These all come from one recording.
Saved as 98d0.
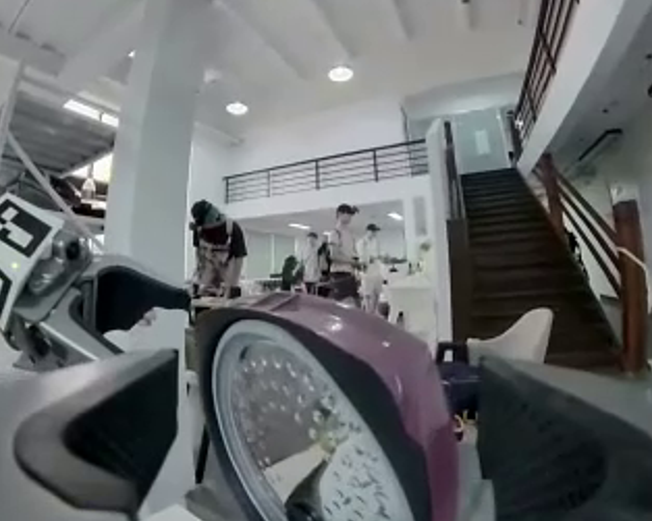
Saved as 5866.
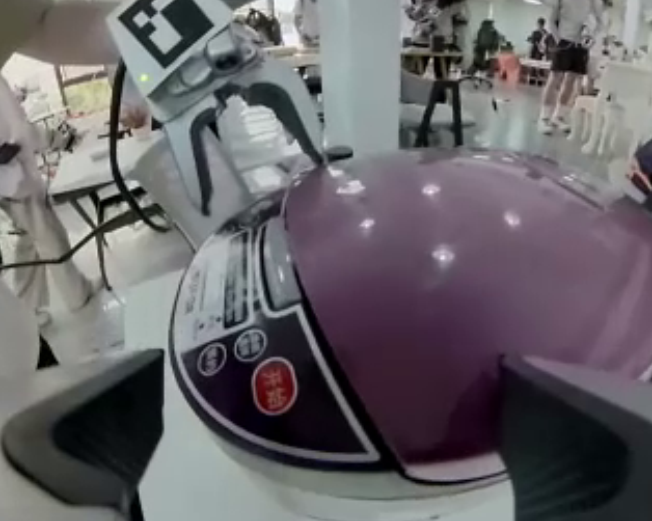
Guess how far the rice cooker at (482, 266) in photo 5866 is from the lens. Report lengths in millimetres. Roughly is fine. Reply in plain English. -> The estimated depth of the rice cooker at (482, 266) in photo 5866 from the camera is 135 mm.
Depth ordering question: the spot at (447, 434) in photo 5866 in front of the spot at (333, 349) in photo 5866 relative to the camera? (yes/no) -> yes
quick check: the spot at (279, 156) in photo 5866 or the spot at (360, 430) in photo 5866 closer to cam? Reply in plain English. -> Depth-wise, of the spot at (279, 156) in photo 5866 and the spot at (360, 430) in photo 5866, the nearer is the spot at (360, 430) in photo 5866.
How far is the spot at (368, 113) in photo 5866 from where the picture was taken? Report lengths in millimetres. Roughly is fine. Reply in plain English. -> The spot at (368, 113) in photo 5866 has a depth from the camera of 1095 mm.
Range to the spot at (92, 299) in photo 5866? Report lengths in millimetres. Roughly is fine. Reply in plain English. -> The range from the camera to the spot at (92, 299) in photo 5866 is 1529 mm.
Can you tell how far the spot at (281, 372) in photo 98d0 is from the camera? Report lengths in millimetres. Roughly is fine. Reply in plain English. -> The camera is separated from the spot at (281, 372) in photo 98d0 by 209 mm.
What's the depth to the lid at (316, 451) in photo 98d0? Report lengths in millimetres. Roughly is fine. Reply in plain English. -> The scene depth at the lid at (316, 451) in photo 98d0 is 204 mm.
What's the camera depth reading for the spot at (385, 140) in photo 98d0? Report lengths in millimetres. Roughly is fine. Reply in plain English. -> The estimated depth of the spot at (385, 140) in photo 98d0 from the camera is 6382 mm.
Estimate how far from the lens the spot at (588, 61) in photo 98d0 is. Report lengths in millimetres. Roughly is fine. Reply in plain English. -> Measured from the camera, the spot at (588, 61) in photo 98d0 is 1658 mm away.
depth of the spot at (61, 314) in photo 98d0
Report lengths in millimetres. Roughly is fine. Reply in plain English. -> The camera sees the spot at (61, 314) in photo 98d0 at a depth of 205 mm.
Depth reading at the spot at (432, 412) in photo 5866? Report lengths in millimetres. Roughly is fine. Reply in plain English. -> Looking through the camera, the spot at (432, 412) in photo 5866 is about 105 mm away.
